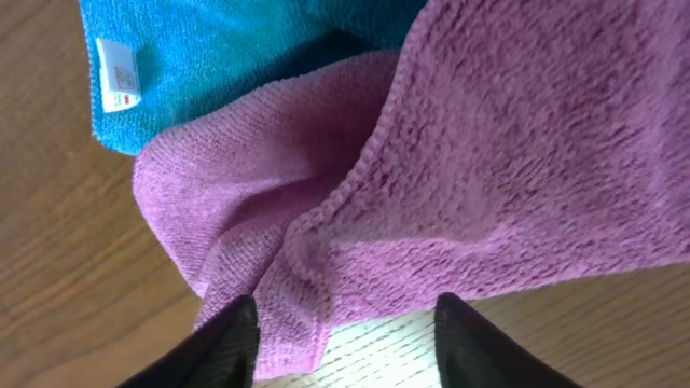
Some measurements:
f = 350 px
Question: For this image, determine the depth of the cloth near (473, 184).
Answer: 0.099 m.

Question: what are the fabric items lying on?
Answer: they're lying on a brown wooden surface.

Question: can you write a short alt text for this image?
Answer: a crumpled pinkish-purple cloth and a blue cloth on a wooden surface, with two dark gripper tips at the bottom edge.

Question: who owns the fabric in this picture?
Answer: i can't tell who owns it from the photo.

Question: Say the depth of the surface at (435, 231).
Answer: 0.096 m.

